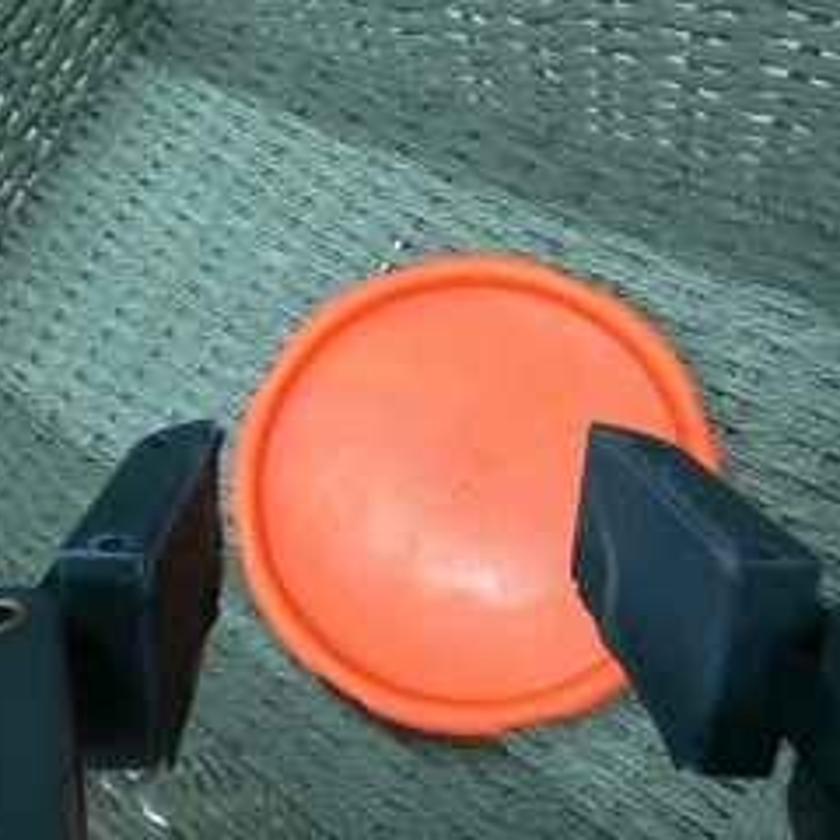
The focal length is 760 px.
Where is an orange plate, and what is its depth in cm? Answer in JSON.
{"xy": [435, 393], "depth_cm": 25.7}
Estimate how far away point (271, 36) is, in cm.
33.4
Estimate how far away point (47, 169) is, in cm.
36.7
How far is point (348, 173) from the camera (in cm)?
31.2
